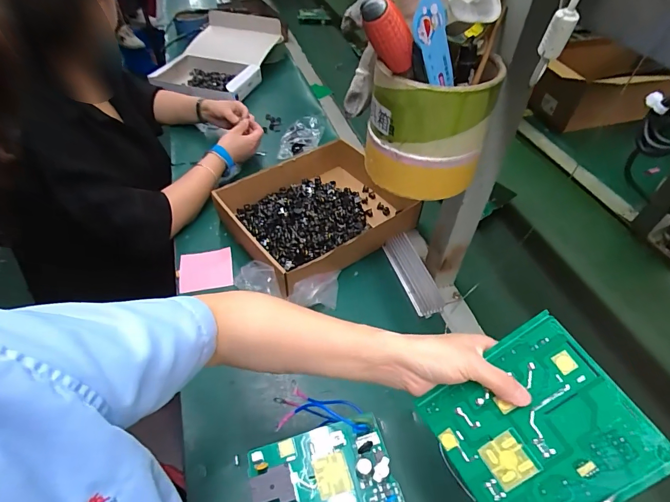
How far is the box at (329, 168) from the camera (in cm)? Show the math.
Edge pixels: (275, 277), (421, 204)
Actual size ≈ 29.9 cm
Apparent size = √((421 - 275)² + (277 - 204)²) = 163 px
Focal length ≈ 390 px
Distance from the camera = focal length × actual size / apparent size = 390 × 29.9 / 163 = 71.5 cm
